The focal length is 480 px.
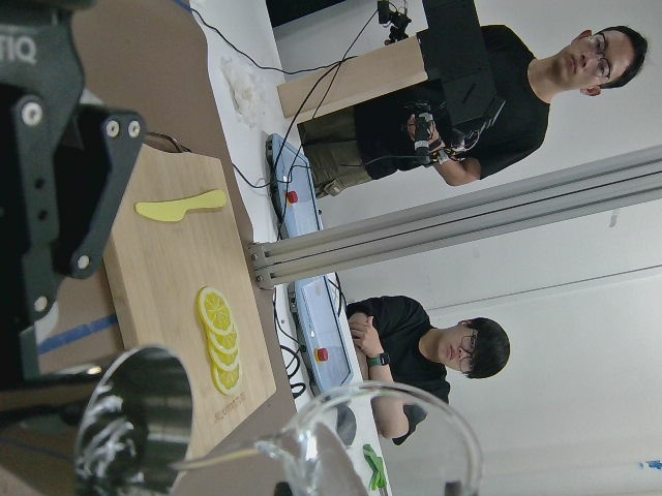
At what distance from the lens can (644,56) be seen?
55.99 inches

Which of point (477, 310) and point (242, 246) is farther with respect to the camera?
point (477, 310)

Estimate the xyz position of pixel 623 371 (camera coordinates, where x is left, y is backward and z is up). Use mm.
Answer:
(-1426, -2338, -614)

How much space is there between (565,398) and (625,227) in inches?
35.43

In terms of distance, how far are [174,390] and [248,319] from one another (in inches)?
17.43

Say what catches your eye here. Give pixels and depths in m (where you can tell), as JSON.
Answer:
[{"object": "glass cup", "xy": [383, 444]}, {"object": "jigger", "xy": [140, 417], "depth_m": 0.181}]

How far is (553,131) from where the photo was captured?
2.303 metres

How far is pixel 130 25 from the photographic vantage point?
1.845 ft

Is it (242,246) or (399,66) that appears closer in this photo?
(242,246)

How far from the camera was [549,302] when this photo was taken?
94.13 inches

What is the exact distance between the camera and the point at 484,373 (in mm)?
1597

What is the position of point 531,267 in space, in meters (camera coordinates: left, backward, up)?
(-0.996, -2.396, -0.104)

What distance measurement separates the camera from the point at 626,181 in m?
0.561

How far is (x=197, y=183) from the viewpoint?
581 mm

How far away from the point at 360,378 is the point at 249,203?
68.3cm

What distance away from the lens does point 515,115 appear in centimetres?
152.1

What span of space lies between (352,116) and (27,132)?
5.077 feet

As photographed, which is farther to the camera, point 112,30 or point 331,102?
point 331,102
